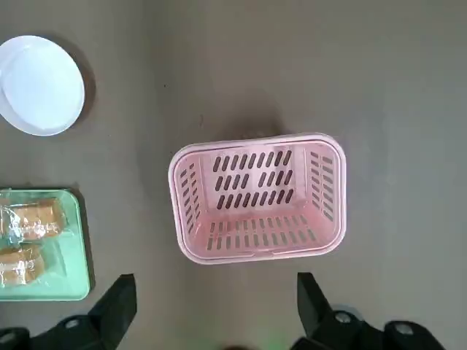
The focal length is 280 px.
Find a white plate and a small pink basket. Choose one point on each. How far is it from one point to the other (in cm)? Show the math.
White plate: pixel (41, 79), depth: about 55.1 cm
Small pink basket: pixel (261, 198), depth: about 60.6 cm
Offset across the image: about 49.9 cm
Depth offset = 60.6 - 55.1 = 5.5 cm
Distance = sqrt(offset across the image^2 + depth offset^2) = sqrt(49.9^2 + 5.5^2) = 50.2 cm
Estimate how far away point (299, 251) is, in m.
0.470
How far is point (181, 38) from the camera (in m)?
0.535
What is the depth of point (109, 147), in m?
0.583
